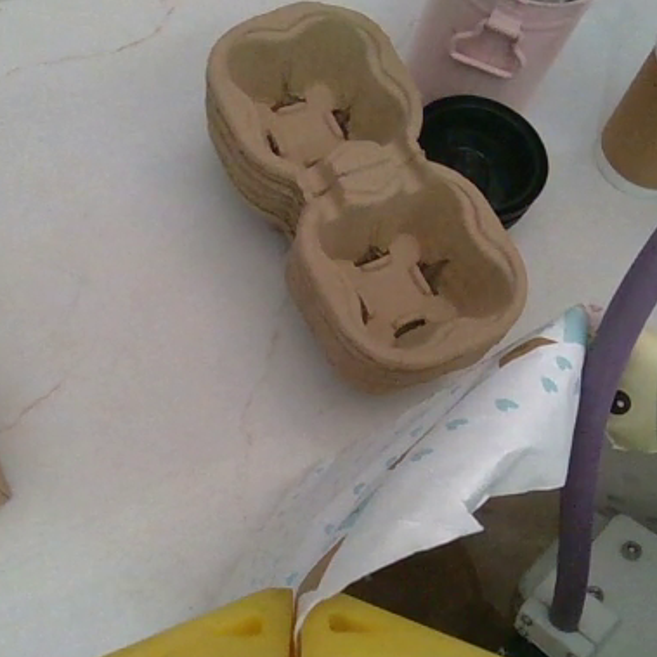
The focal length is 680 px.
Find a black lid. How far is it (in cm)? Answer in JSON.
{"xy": [474, 136], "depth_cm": 43.3}
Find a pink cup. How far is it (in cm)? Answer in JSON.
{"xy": [487, 42], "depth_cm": 39.3}
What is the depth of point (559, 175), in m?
0.470
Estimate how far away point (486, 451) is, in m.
0.096
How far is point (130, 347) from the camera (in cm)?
38.4
